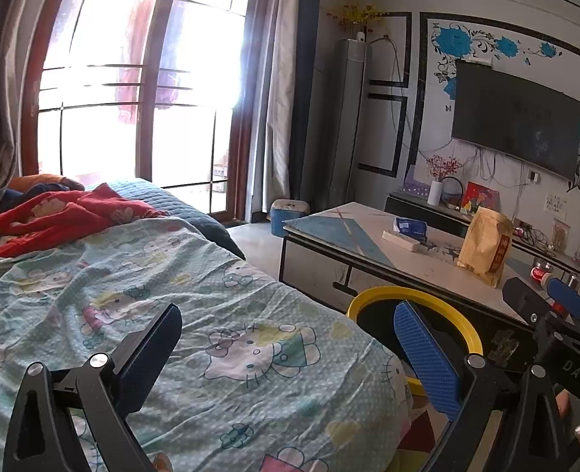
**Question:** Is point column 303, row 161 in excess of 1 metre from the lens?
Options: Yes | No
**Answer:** Yes

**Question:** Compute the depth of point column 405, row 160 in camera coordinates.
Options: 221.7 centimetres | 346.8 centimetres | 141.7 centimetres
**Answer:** 221.7 centimetres

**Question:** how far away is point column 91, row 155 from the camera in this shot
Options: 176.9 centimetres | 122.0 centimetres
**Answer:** 122.0 centimetres

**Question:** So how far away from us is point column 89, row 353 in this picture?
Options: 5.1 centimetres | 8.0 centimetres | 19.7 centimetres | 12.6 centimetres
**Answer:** 19.7 centimetres

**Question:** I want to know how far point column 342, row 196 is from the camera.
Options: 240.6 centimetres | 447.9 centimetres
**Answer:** 240.6 centimetres

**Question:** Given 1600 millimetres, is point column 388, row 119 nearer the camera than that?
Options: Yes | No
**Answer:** No

